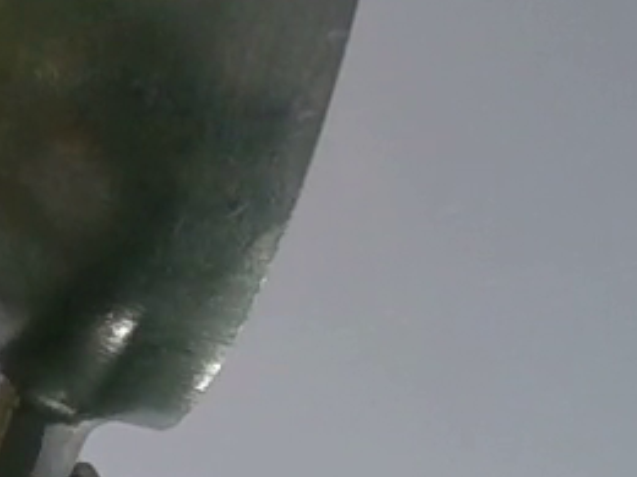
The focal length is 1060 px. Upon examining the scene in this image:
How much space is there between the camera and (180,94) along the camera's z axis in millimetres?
102

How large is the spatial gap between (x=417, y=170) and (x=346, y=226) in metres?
0.035

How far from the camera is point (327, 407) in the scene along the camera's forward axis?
381 mm

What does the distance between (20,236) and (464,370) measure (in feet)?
0.816

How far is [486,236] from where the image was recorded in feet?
1.033

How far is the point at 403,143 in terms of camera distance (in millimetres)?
321

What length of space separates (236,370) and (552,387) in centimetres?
12.9

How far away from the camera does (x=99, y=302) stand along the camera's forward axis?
0.104 m

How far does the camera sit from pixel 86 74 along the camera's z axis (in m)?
0.101

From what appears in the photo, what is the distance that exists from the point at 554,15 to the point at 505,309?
0.277ft

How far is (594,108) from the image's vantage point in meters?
0.283

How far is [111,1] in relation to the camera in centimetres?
10.1

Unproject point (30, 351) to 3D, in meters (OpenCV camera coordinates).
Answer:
(-0.030, 0.012, 0.106)

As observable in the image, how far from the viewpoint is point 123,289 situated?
10.4 centimetres

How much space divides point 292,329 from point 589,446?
0.350 feet

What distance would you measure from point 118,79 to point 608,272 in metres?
0.217

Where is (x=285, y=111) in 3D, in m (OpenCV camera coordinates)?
(-0.004, -0.013, 0.107)

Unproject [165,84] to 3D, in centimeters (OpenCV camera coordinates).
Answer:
(-1.5, -1.5, 10.2)
